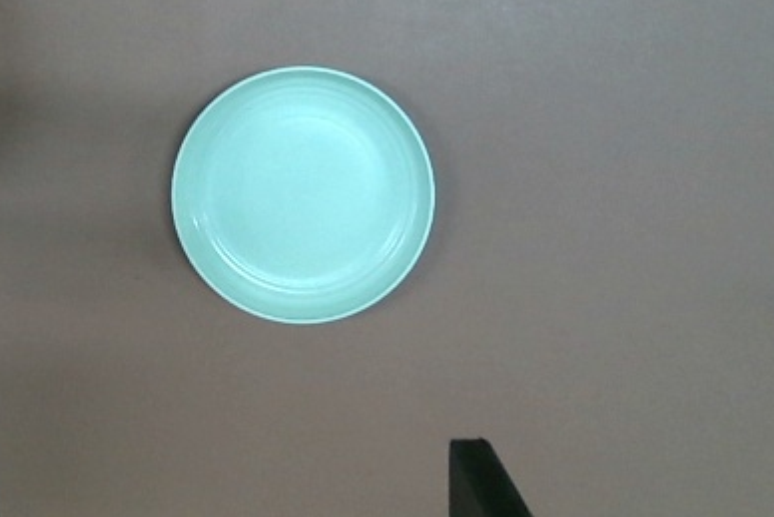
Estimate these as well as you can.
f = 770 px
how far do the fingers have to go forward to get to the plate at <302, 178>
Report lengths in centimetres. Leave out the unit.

44

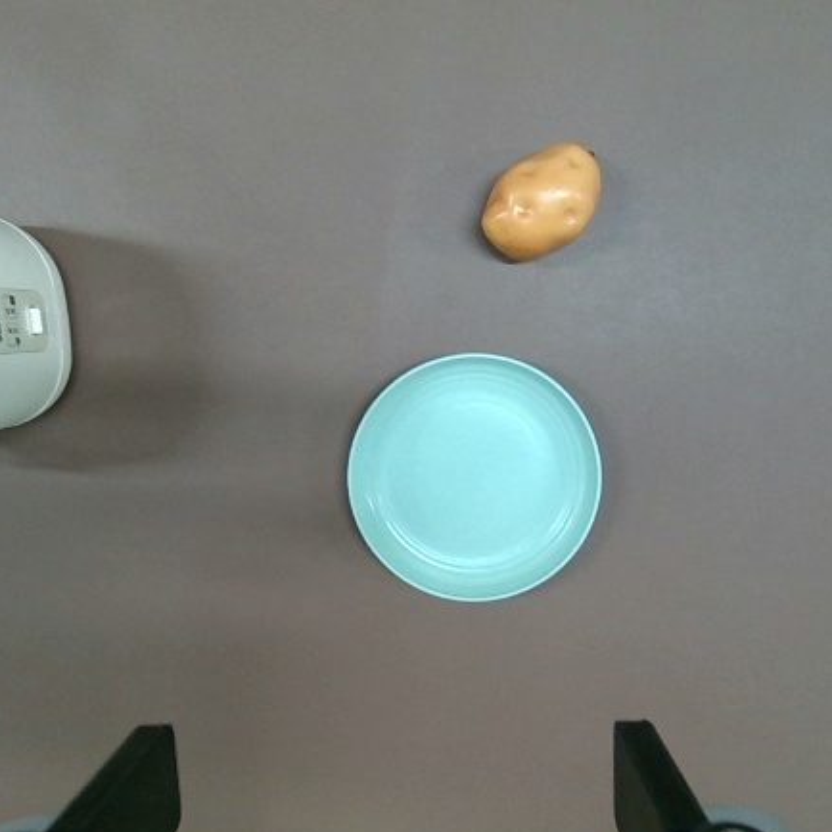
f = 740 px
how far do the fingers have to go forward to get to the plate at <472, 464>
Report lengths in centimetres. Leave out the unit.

44

